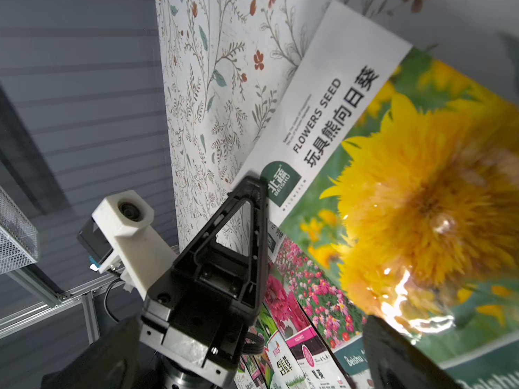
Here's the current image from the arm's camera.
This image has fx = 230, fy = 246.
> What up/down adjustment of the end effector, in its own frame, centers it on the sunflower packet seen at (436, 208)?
3.4 cm up
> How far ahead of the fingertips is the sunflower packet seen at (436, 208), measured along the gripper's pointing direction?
3.4 cm
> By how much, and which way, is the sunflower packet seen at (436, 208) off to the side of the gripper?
8.5 cm to the right
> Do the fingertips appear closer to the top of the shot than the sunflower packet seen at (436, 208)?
no
